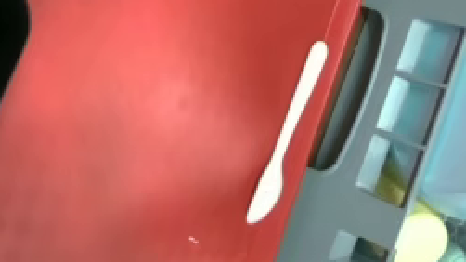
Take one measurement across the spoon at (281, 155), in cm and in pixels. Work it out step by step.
Actual span ≈ 15.7 cm
Endpoints: (257, 222), (323, 40)
Apparent span = √((323 - 257)² + (222 - 40)²) = 194 px
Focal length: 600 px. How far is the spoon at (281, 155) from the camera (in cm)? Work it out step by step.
Depth = focal length × actual span / apparent span = 600 × 15.7 / 194 = 48.6 cm
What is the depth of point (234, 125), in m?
0.445
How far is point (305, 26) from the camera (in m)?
0.482
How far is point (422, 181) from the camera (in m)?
0.476
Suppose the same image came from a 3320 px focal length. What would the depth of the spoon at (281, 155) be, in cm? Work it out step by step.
Depth = focal length × actual span / apparent span = 3320 × 15.7 / 194 = 268.7 cm
